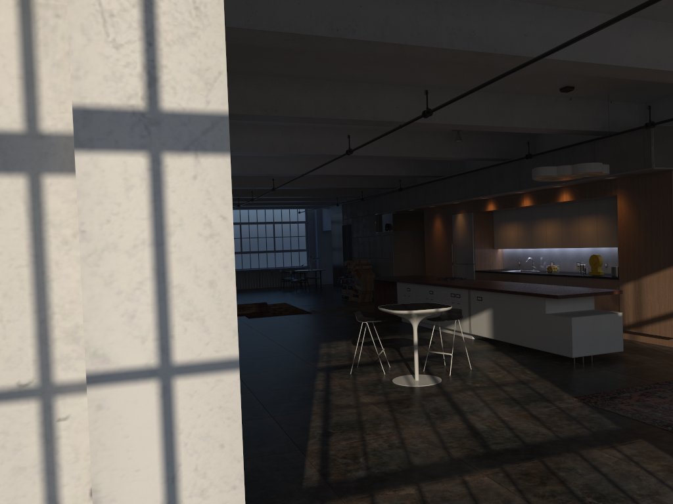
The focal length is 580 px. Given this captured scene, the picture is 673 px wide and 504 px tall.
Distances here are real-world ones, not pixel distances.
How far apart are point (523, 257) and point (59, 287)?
12.7 metres

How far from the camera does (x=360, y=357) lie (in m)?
9.02

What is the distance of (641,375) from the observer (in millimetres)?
7209

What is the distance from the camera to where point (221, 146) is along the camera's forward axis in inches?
65.3

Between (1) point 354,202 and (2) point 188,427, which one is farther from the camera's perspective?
(1) point 354,202

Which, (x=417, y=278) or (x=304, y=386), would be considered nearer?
(x=304, y=386)

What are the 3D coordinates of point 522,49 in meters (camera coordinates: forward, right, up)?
(5.47, 1.52, 2.03)

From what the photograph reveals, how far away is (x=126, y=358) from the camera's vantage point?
62.1 inches

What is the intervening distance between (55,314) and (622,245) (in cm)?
963

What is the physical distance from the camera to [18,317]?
1602 millimetres

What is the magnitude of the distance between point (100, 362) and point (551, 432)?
15.0 feet

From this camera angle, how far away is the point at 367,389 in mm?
7024

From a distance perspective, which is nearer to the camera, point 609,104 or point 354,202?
point 609,104

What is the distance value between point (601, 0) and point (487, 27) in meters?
1.17

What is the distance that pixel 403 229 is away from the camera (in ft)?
57.5

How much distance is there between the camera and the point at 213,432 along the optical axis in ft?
5.46

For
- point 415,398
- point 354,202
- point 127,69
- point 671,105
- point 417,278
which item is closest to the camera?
point 127,69

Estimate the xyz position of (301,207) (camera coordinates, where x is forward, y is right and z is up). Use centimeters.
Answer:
(2552, -260, 253)

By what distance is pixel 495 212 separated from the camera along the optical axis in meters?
14.0

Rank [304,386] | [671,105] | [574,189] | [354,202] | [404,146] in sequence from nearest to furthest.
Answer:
[304,386] < [671,105] < [574,189] < [404,146] < [354,202]

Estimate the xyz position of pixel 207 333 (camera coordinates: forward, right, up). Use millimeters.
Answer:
(1654, -437, -195)

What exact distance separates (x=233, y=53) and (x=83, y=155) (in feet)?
18.1

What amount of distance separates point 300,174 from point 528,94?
6194 mm
